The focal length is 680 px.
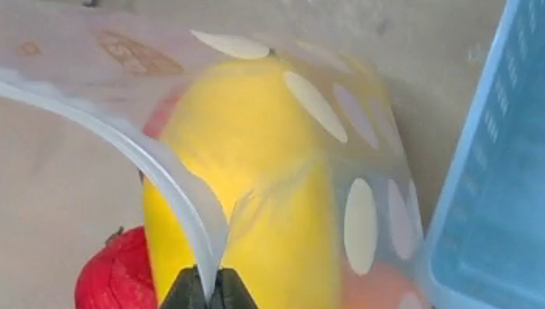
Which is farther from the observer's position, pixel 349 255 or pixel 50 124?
pixel 50 124

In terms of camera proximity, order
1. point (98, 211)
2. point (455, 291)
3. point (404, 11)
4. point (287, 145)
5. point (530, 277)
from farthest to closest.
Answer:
point (98, 211)
point (404, 11)
point (530, 277)
point (455, 291)
point (287, 145)

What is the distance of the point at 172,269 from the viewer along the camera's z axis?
193 millimetres

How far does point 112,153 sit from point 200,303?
1.147 ft

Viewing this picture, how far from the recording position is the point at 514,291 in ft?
1.174

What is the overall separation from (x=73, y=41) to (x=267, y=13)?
0.260 m

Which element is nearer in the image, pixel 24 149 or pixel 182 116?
pixel 182 116

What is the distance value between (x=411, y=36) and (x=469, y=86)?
4.4 cm

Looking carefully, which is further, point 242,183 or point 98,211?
point 98,211

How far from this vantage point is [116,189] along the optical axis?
1.472 feet

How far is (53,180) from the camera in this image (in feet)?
1.531

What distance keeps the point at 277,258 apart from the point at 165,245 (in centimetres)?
3.4

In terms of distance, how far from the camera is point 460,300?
0.289 metres

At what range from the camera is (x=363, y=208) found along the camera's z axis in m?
0.231

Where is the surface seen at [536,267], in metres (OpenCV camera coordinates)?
(0.135, 0.058, 0.358)

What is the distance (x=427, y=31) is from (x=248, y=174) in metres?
0.243

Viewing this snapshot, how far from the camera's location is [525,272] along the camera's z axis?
0.359m

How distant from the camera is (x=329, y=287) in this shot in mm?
201

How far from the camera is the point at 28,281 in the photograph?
18.16 inches

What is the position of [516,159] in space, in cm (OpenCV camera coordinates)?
(12.8, 0.3, 37.0)

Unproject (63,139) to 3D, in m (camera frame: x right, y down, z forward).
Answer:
(-0.149, -0.011, 0.469)

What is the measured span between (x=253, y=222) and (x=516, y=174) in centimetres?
22.9

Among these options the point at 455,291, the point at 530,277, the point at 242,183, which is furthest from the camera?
the point at 530,277
